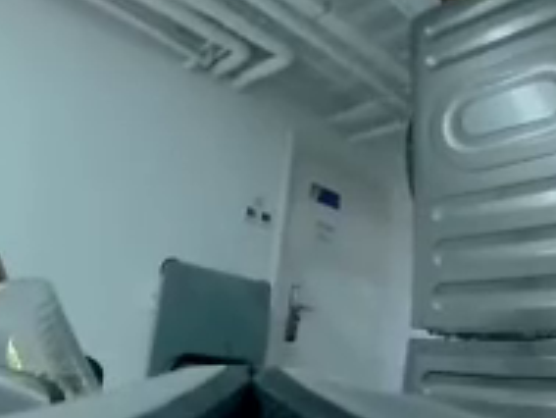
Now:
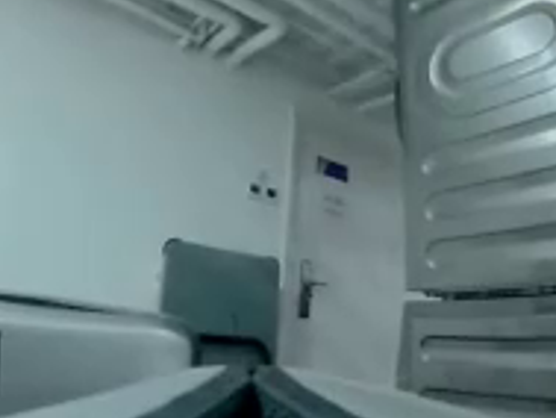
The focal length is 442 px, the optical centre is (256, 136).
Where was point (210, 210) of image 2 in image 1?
[206, 231]
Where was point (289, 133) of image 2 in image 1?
[286, 159]
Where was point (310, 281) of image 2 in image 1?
[298, 305]
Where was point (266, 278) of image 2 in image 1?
[257, 300]
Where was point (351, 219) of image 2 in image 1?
[340, 246]
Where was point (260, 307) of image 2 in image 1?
[250, 329]
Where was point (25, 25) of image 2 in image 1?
[36, 36]
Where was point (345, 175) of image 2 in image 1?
[337, 202]
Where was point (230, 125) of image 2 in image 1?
[230, 148]
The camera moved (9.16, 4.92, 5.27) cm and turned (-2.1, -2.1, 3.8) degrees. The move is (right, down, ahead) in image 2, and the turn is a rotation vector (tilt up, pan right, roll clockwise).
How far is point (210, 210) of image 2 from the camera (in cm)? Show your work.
In image 1: (206, 231)
Lens distortion: small
Without the rotation = (206, 231) rotated by (2.1, 2.1, -3.8) degrees = (228, 216)
Parallax in x = 228 - 210 = 18 px
Pixels from centre = 228 - 256 = -28 px
Depth = (focal length * move right - pixels from centre * move ahead) / parallax = (442 * 9.16 - (-28) * 5.27) / 18 = (4048.72 - (-147.56)) / 18 = 4196.28 / 18 = 233.1 cm
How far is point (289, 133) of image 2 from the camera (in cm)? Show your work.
In image 1: (286, 159)
Lens distortion: small
Without the rotation = (286, 159) rotated by (2.1, 2.1, -3.8) degrees = (303, 140)
Parallax in x = 303 - 289 = 14 px
Pixels from centre = 303 - 256 = 47 px
Depth = (focal length * move right - pixels from centre * move ahead) / parallax = (442 * 9.16 - 47 * 5.27) / 14 = (4048.72 - 247.69) / 14 = 3801.03 / 14 = 271.5 cm
